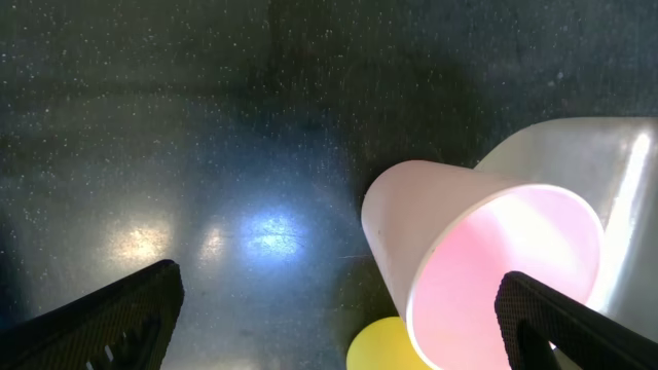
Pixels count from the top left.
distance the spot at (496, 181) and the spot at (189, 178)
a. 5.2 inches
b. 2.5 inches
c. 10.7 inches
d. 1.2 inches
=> a
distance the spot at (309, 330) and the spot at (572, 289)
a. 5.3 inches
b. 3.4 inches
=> a
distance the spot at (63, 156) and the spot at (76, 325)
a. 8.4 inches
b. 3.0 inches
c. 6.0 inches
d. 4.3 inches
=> d
